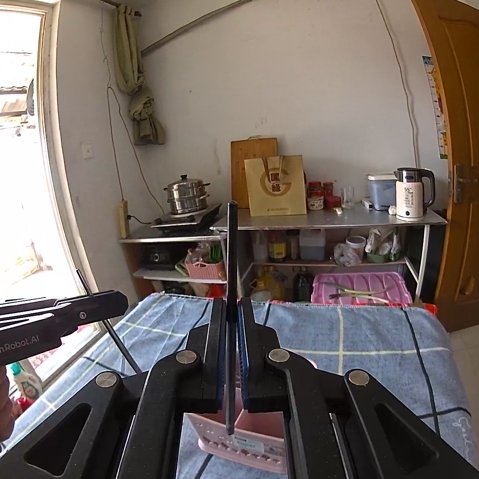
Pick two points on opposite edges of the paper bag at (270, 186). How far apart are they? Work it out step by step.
True size ~ 30.6 cm
Opposite edges: (247, 189), (304, 183)
Size in the image = sqrt((304 - 247)**2 + (189 - 183)**2) = 57 px
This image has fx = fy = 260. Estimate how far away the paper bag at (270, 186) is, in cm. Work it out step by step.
Distance from the camera = focal length * true size / size in the image = 260 * 30.6 / 57 = 139.6 cm
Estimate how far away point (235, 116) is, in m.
1.532
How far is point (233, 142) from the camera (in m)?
1.579
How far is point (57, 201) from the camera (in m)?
1.203
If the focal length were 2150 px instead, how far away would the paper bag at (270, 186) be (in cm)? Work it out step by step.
Distance from the camera = focal length * true size / size in the image = 2150 * 30.6 / 57 = 1154.2 cm
